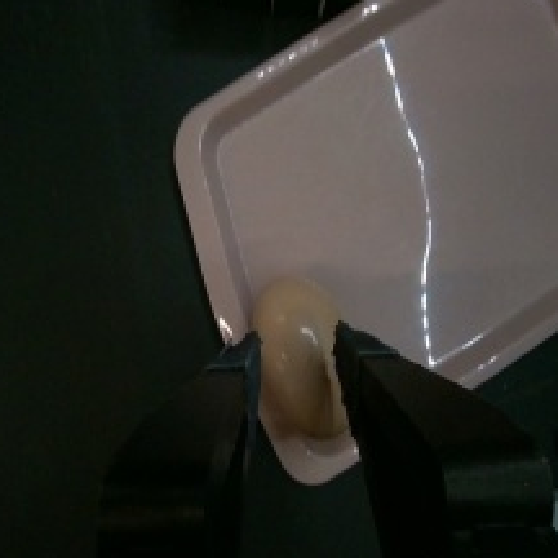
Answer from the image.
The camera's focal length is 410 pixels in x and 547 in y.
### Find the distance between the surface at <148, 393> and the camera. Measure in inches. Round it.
Roughly 7in.

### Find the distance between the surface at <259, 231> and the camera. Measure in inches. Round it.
Roughly 7in.

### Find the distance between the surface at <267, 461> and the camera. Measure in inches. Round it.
Roughly 7in.

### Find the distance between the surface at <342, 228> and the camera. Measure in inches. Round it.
Roughly 7in.

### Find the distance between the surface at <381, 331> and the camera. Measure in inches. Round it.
Roughly 7in.

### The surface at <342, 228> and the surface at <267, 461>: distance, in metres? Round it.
0.08m or so.

